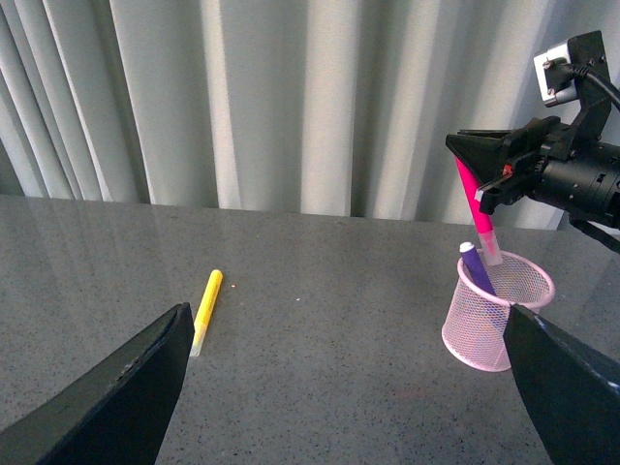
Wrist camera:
The gripper's remaining advance to be level with the purple pen is 0.243 meters.
For alignment with the purple pen, the direction of travel is right.
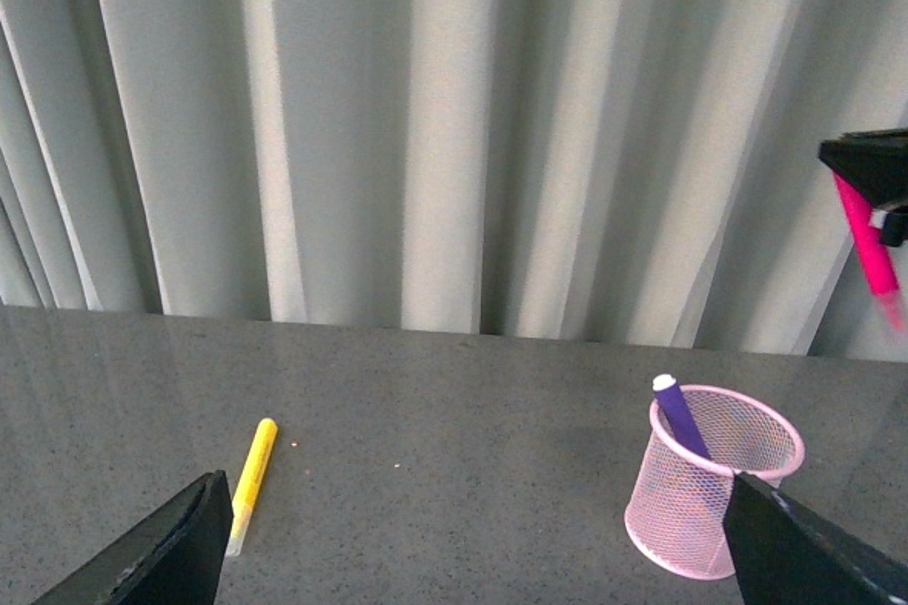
The gripper's remaining advance to be level with the purple pen is 0.244 meters.
For alignment with the purple pen, the direction of travel is right.
